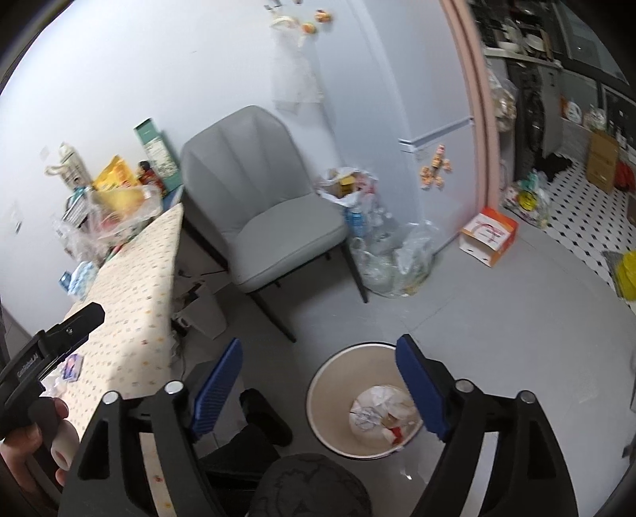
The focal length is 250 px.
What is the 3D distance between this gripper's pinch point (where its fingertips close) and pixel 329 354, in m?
0.881

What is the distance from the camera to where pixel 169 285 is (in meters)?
0.352

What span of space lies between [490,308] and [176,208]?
3.830ft

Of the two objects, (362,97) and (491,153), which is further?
(491,153)

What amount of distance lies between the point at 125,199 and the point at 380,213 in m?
1.004

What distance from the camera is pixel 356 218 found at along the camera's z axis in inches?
37.86

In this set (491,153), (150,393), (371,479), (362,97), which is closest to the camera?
(150,393)

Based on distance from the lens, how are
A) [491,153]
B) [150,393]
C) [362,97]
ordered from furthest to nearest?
[491,153], [362,97], [150,393]

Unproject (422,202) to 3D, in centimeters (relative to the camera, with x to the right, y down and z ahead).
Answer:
(40.0, -27.1, 85.0)

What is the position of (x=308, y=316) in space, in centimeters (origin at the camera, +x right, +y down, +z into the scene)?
(-4.5, 20.1, 111.9)

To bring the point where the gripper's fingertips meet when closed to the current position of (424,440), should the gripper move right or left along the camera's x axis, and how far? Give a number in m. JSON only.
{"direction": "right", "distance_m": 0.346}

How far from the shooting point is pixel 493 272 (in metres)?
0.895

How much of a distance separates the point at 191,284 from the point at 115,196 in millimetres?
774

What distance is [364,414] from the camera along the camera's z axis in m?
0.587

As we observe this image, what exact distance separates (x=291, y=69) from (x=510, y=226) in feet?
4.099

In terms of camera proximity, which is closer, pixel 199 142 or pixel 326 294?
pixel 199 142

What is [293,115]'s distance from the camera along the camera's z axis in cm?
98.3

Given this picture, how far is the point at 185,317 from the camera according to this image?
113.0 cm

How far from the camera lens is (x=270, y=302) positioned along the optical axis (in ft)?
4.144

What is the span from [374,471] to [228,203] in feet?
3.801

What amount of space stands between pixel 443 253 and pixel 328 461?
104.2cm

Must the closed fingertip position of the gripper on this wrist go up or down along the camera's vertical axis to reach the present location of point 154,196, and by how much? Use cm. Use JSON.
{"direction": "up", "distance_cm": 22.3}

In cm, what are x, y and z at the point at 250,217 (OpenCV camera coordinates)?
(-29.7, -24.4, 102.3)

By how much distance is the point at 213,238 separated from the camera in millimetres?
1146

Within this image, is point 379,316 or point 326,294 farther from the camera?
point 326,294

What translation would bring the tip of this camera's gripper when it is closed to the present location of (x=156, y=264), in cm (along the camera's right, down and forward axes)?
(-29.5, -5.2, 24.7)

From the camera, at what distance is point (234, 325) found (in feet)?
4.097
